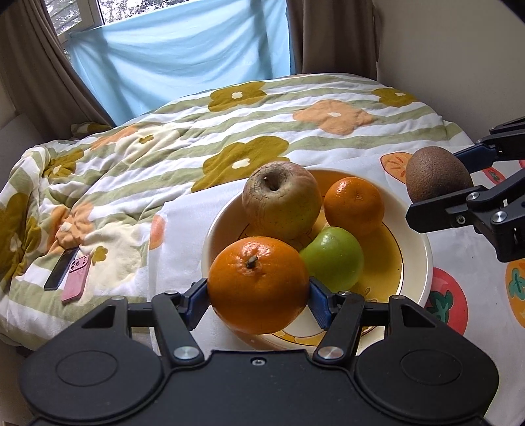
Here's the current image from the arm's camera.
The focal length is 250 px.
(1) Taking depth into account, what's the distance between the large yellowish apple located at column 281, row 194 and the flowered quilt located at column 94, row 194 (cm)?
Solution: Around 78.1cm, point to point.
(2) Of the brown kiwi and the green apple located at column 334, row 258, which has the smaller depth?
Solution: The brown kiwi is closest.
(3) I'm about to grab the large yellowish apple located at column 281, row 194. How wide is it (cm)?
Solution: I'd say 6.6cm.
